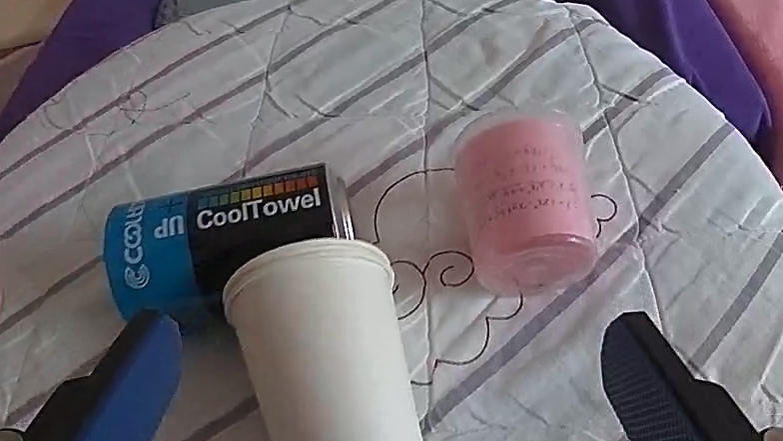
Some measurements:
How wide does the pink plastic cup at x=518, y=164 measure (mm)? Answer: 57 millimeters or so.
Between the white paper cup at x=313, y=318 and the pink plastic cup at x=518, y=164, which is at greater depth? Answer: The pink plastic cup is farther.
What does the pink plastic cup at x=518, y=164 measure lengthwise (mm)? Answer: About 82 millimeters, I think.
